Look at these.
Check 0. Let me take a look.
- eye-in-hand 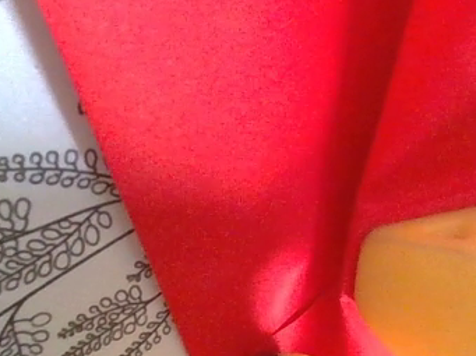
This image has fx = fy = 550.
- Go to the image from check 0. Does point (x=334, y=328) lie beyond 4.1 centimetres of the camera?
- yep
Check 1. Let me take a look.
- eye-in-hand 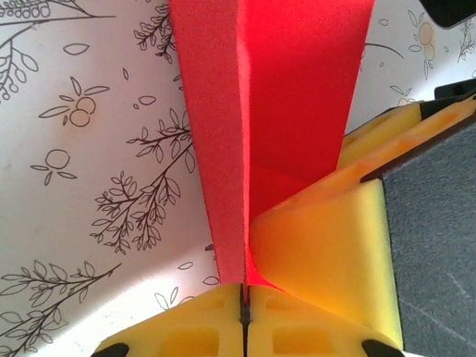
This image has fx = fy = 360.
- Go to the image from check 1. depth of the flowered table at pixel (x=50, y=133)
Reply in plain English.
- About 9.6 centimetres.
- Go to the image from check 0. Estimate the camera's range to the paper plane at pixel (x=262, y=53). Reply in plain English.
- 6.9 centimetres.
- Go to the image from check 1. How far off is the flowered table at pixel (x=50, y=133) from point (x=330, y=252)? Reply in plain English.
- They're about 7.8 centimetres apart.
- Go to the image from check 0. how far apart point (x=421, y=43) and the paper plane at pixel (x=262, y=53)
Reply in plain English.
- Looks like 2.5 centimetres.
